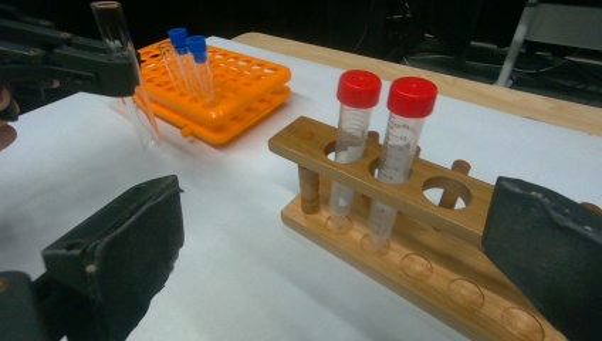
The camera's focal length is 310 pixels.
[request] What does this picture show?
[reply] Robot grippers are at a white-covered table that holds a wooden rack with two red-capped tubes and an orange rack with blue-capped tubes.
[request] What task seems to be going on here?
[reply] Test tubes seem to be being handled and placed in racks.
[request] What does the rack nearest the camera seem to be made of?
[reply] It seems to be made of wood.
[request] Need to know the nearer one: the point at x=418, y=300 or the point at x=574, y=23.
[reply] the point at x=418, y=300
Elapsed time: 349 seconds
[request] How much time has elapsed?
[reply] 349 seconds
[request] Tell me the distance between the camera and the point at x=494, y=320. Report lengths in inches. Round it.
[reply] 7 inches
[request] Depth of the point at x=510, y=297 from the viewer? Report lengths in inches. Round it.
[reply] 7 inches
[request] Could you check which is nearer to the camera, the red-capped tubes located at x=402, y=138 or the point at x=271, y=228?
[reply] the red-capped tubes located at x=402, y=138
